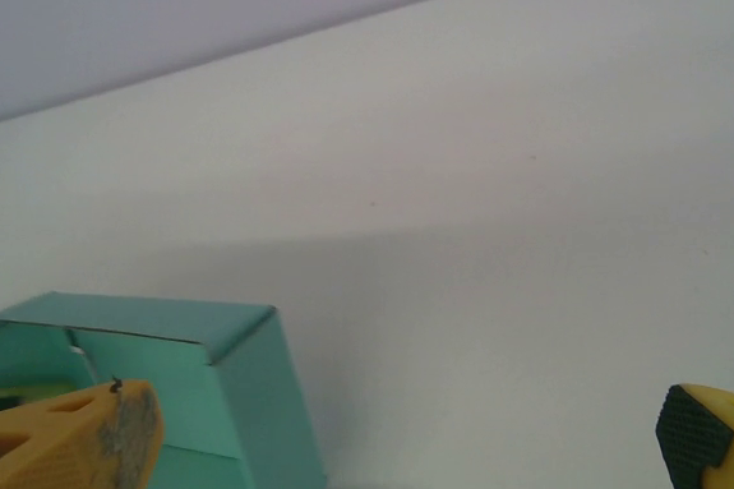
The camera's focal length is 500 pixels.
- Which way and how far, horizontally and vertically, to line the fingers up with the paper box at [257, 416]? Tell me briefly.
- Slide 6.7 centimetres to the left and 10.0 centimetres down.
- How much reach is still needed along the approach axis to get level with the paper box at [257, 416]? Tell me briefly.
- 9.1 centimetres along the approach axis.
